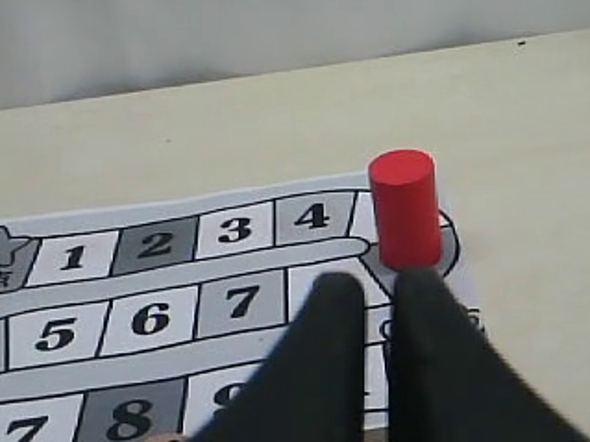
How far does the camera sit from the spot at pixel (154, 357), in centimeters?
Around 45.2 centimeters.
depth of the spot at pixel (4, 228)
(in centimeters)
Looks like 57.7 centimeters.
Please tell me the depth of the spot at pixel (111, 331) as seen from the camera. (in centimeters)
The camera is 47.5 centimeters from the spot at pixel (111, 331).
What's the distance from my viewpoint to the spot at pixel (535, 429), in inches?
3.1 inches, roughly.
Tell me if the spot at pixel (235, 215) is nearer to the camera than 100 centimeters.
Yes
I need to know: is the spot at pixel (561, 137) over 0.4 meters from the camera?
Yes
